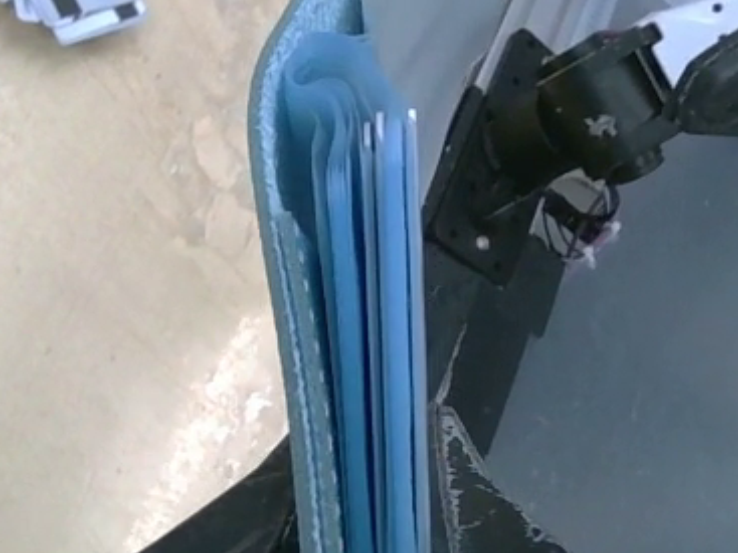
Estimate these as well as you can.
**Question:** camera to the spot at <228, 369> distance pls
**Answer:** ~48.4 centimetres

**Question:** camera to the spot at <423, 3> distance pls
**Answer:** ~10.6 centimetres

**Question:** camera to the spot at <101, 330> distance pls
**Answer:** ~45.2 centimetres

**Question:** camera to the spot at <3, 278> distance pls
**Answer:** ~43.3 centimetres

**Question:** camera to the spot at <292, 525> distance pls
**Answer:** ~9.0 centimetres

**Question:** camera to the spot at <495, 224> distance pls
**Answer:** ~58.9 centimetres

